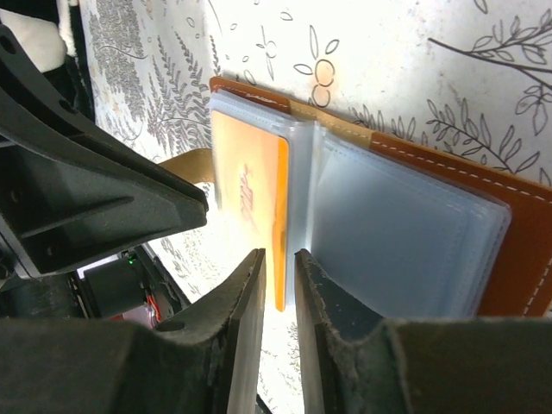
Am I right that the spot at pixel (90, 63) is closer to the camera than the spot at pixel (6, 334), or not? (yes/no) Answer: No
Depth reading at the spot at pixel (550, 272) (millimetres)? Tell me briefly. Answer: Roughly 84 millimetres from the viewpoint.
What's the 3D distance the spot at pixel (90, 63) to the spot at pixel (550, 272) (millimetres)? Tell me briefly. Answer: Just about 448 millimetres.
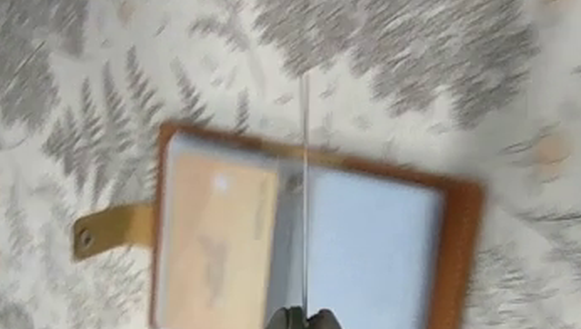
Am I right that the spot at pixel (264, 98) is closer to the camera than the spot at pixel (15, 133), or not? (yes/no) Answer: Yes
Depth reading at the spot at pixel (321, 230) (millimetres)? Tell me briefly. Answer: Roughly 287 millimetres from the viewpoint.
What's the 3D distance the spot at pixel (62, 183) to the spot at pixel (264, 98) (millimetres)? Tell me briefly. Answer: Just about 145 millimetres.
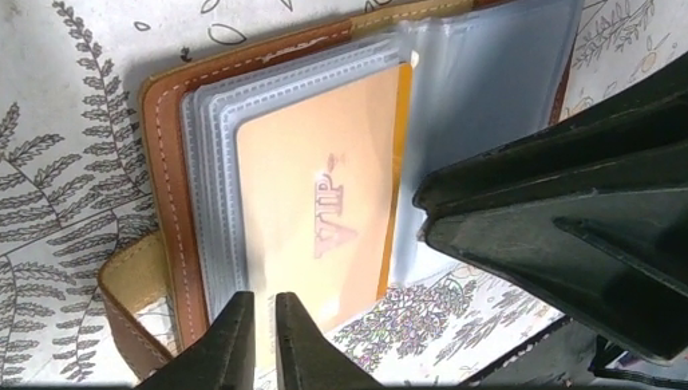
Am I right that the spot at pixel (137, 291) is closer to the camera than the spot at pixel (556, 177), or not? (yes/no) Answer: Yes
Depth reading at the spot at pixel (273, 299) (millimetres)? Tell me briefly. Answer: Roughly 159 millimetres from the viewpoint.
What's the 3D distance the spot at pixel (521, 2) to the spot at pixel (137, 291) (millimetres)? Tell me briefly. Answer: Just about 135 millimetres.
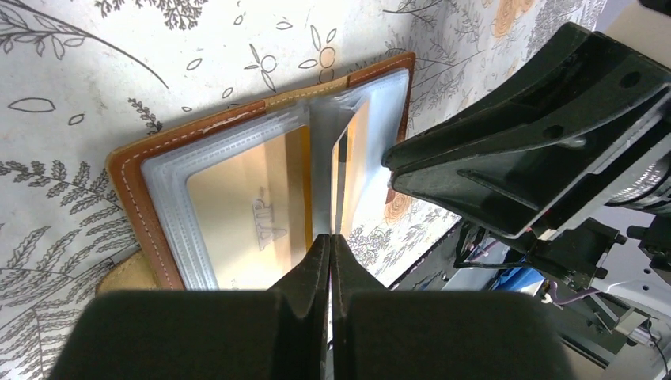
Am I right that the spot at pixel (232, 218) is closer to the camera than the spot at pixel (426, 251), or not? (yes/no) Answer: Yes
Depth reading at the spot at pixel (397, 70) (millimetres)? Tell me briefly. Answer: Roughly 179 millimetres from the viewpoint.
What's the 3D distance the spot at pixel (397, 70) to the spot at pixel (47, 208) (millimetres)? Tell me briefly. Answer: Just about 157 millimetres.
